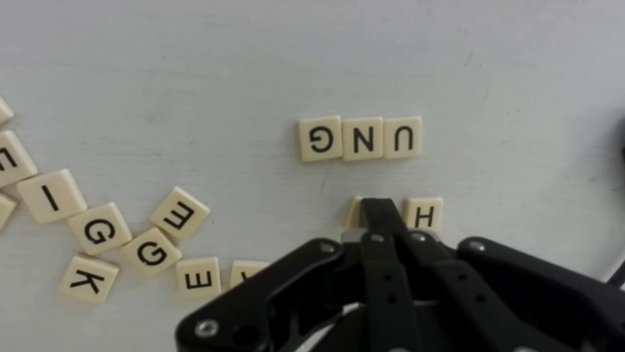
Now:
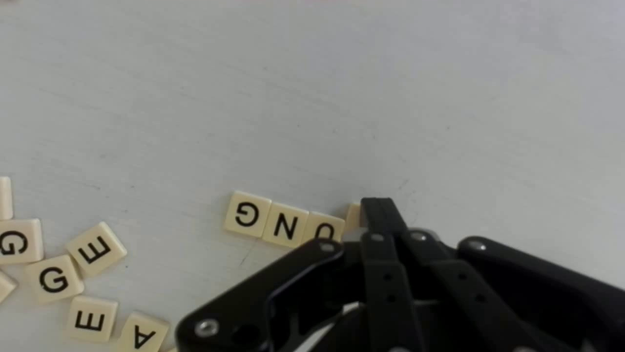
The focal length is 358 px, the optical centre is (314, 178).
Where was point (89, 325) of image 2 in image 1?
[199, 284]
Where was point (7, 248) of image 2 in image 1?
[96, 237]
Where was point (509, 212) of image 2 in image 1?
[584, 59]
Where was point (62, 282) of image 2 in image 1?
[160, 253]
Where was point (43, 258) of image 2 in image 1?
[133, 236]
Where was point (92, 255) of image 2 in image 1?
[178, 221]
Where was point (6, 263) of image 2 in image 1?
[102, 251]
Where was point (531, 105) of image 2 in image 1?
out of view
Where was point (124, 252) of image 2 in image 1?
[207, 210]
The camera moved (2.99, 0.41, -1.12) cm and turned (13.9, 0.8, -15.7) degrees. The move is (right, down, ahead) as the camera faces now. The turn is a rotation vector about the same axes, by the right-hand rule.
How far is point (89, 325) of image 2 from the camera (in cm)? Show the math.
Same point in image 1: (199, 284)
Lens distortion: small
Without the rotation = (199, 284) rotated by (-13.9, -0.8, 15.7) degrees = (142, 346)
Parallax in x = 142 - 89 = 53 px
Pixels from centre = 142 - 314 = -172 px
Depth = (focal length * move right - pixels from centre * move ahead) / parallax = (358 * 2.99 - (-172) * (-1.12)) / 53 = (1070.42 - 192.64) / 53 = 877.78 / 53 = 16.6 cm
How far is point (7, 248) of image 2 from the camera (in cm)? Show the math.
Same point in image 1: (96, 237)
Lens distortion: small
Without the rotation = (96, 237) rotated by (-13.9, -0.8, 15.7) degrees = (57, 263)
Parallax in x = 57 - 7 = 50 px
Pixels from centre = 57 - 314 = -257 px
Depth = (focal length * move right - pixels from centre * move ahead) / parallax = (358 * 2.99 - (-257) * (-1.12)) / 50 = (1070.42 - 287.84) / 50 = 782.58 / 50 = 15.7 cm
